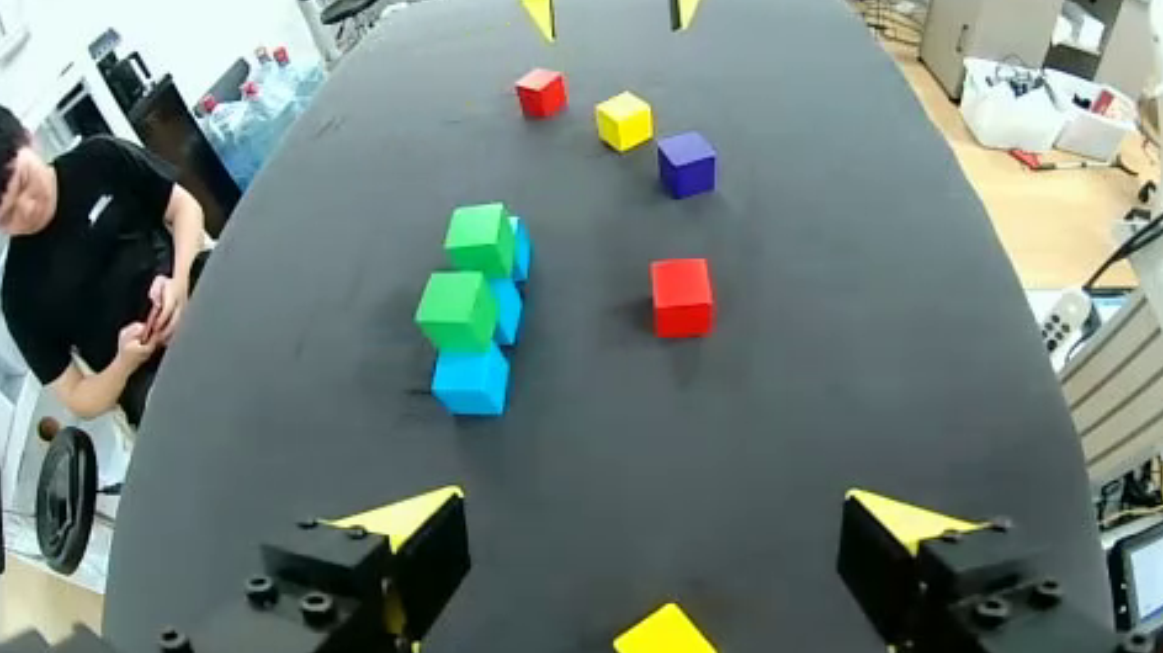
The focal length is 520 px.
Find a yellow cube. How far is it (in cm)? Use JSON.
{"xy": [664, 649], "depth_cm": 17.3}
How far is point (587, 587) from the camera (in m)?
0.21
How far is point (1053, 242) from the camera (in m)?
1.29
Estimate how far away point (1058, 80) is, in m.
1.47
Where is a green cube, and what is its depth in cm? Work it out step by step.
Location: (457, 316)
Endpoints: (457, 272), (457, 351)
Size in the image = 351 - 272 = 79 px
Real size ≈ 3.9 cm
Depth = focal length * real size / size in the image = 520 * 3.9 / 79 = 25.7 cm
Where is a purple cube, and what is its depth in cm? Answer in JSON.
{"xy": [686, 156], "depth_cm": 33.2}
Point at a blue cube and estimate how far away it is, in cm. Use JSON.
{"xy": [471, 383], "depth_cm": 24.6}
